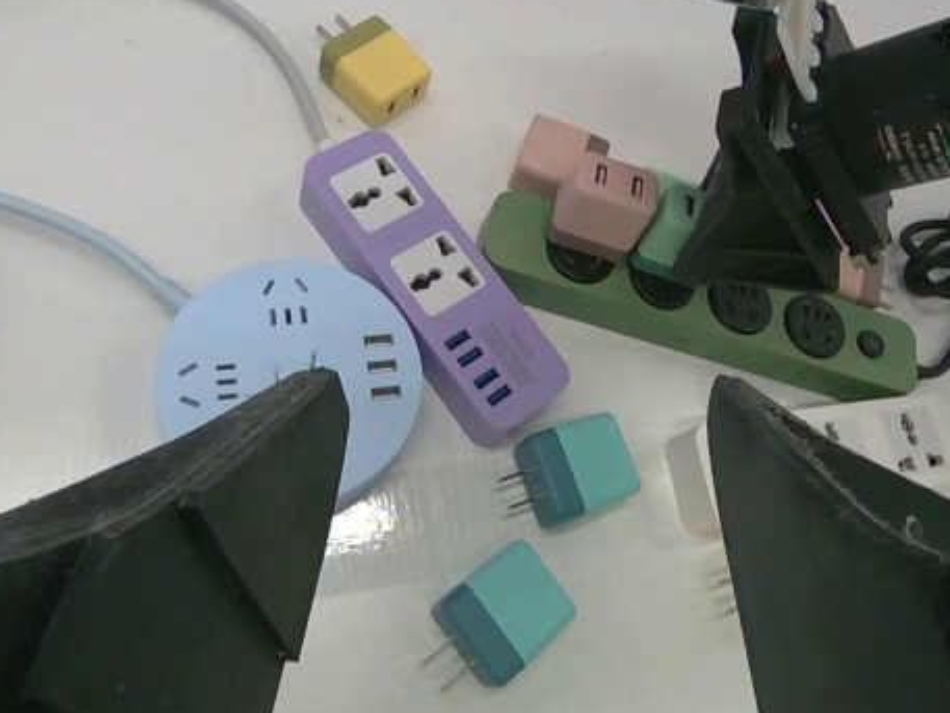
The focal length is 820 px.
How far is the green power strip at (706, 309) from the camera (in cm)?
44.4
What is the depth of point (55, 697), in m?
0.07
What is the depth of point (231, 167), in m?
0.40
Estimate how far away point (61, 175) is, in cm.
37.2
